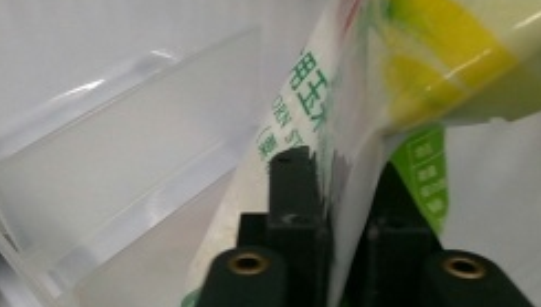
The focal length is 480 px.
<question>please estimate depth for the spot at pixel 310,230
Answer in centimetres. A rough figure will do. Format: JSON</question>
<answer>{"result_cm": 7}</answer>
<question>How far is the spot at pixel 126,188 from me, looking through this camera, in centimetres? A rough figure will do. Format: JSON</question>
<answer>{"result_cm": 21}</answer>
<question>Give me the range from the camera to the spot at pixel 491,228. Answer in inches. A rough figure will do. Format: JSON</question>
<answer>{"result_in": 7}</answer>
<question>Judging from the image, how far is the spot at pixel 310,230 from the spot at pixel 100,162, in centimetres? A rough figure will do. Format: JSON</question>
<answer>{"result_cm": 13}</answer>
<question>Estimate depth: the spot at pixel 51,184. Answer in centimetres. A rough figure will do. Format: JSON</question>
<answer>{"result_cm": 17}</answer>
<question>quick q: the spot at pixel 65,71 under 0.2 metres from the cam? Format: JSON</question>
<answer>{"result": false}</answer>
